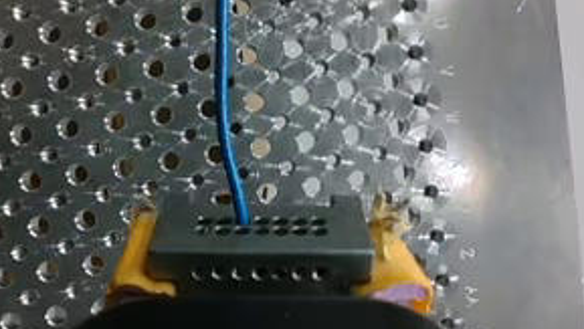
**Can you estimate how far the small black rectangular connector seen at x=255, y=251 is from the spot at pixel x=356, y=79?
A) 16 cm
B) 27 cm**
A

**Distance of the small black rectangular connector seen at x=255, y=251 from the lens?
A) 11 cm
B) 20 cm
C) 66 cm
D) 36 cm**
A

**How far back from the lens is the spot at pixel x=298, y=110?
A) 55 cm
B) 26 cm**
B

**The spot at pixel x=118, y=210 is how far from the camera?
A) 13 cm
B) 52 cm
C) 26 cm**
C

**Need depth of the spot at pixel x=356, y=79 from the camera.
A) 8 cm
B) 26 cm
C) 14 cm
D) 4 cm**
B

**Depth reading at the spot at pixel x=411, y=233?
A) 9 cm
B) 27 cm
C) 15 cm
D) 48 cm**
B

